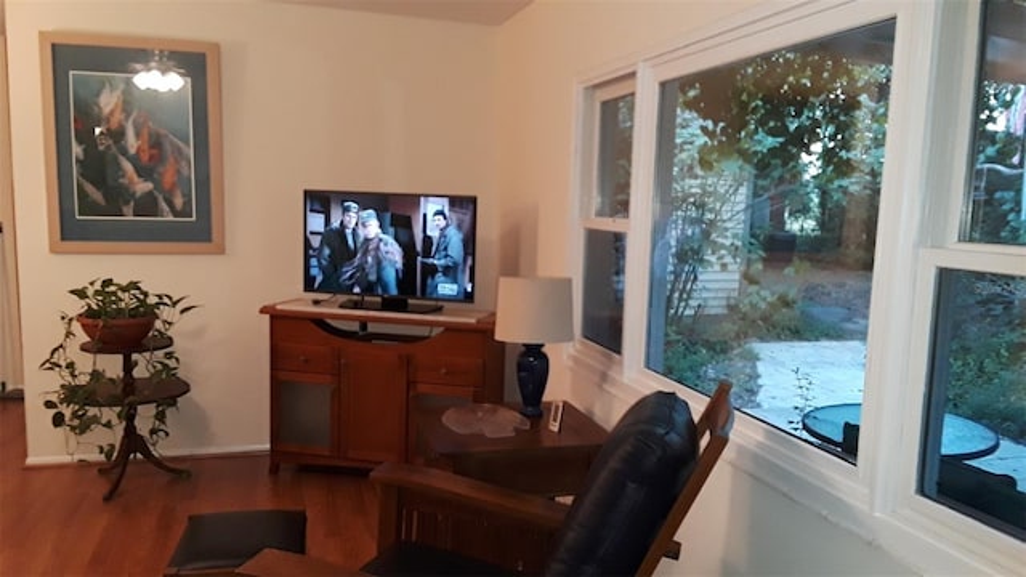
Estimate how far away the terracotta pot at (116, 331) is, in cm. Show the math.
Endpoints: (76, 321), (155, 322)
True span: about 35.4 cm
Span in the image = sqrt((155 - 76)^2 + (322 - 321)^2) = 79 px
Focal length: about 720 px
Distance from the camera = focal length * true span / span in the image = 720 * 35.4 / 79 = 322.6 cm
